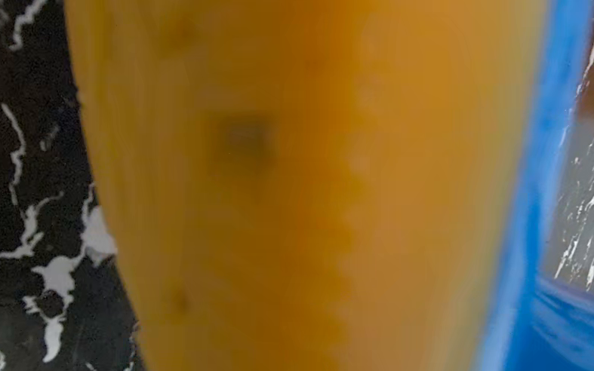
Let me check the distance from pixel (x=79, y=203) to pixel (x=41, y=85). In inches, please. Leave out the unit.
1
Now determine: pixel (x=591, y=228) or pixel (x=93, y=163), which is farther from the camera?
pixel (x=591, y=228)
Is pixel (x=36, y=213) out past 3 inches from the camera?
Yes
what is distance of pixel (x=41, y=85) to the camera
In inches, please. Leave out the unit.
4
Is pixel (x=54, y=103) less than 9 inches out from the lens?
Yes
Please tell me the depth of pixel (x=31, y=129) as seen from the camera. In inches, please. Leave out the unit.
4
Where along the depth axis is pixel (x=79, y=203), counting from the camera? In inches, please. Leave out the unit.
5
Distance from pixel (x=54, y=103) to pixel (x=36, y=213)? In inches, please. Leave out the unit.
1
